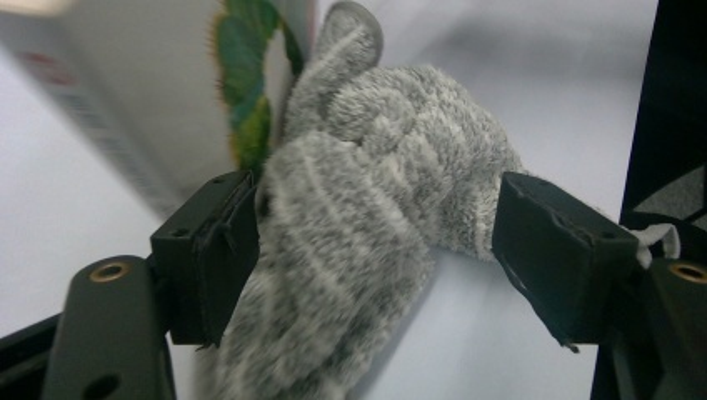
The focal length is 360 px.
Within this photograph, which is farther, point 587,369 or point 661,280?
point 587,369

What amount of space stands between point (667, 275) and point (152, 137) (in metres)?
0.11

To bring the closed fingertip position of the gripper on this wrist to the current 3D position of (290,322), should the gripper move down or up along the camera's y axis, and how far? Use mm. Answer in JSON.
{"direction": "down", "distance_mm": 36}

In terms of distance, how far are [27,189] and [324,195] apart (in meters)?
0.16

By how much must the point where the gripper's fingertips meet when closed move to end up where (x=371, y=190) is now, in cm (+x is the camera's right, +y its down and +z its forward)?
(-0.3, -1.1, 1.6)

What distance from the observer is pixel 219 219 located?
0.261 feet

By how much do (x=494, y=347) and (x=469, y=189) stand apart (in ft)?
0.24

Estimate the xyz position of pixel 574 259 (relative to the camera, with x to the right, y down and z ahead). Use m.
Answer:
(0.045, 0.012, 0.073)

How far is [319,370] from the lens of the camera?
0.14 m

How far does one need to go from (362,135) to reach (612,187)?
0.563 ft

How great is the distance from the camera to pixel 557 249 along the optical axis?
0.258ft

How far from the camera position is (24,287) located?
15.5 cm

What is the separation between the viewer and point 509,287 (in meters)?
0.18

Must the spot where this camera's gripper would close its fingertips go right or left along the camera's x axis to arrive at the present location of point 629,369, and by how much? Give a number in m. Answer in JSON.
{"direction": "right", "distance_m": 0.041}

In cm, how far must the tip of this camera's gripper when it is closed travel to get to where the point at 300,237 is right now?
3.3

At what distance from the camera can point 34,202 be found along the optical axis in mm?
175

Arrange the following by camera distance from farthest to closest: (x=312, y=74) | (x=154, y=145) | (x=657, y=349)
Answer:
(x=312, y=74) > (x=154, y=145) > (x=657, y=349)

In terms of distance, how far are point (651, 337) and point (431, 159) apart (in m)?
0.09

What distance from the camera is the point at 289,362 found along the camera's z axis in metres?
0.13

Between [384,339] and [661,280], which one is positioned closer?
[661,280]

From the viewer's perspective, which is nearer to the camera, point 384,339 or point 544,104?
point 384,339

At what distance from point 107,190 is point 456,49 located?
24.6cm

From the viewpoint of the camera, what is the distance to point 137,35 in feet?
0.23

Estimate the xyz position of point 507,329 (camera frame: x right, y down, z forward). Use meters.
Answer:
(0.072, 0.060, 0.168)

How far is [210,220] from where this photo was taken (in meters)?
0.08

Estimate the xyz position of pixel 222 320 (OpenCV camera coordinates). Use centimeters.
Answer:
(-3.0, 2.7, 8.1)

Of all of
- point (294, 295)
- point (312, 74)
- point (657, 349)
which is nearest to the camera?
point (657, 349)
